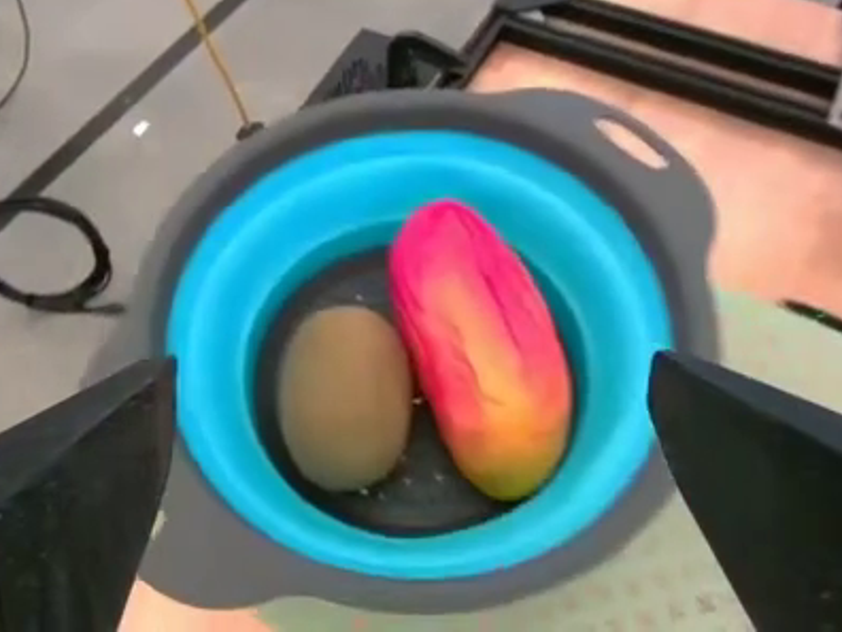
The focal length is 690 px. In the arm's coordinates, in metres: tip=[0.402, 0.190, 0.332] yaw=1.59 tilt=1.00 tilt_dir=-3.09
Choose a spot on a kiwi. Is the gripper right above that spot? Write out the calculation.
Kiwi: at (345, 388)
Spot straight below the gripper: (407, 565)
Gap right in the picture ≈ -0.019 m
Gap up in the picture ≈ 0.063 m
Picture right, in the arm's axes = (cos(yaw), sin(yaw)) = (cos(1.59), sin(1.59)) = (-0.019, 1.000)
Picture up, in the arm's axes = (-sin(yaw), cos(yaw)) = (-1.000, -0.019)
Move = gap right × picture right + gap up × picture up = -0.019 × (-0.019, 1.000) + 0.063 × (-1.000, -0.019) = (-0.063, -0.020) m
Target = tip + move = (0.402, 0.190) + (-0.063, -0.020) = (0.339, 0.170) m
Length of the move = √((-0.063)² + (-0.020)²) = 0.066 m
Lined up (within 0.02 m)? 0.066 ≥ 0.02, so no
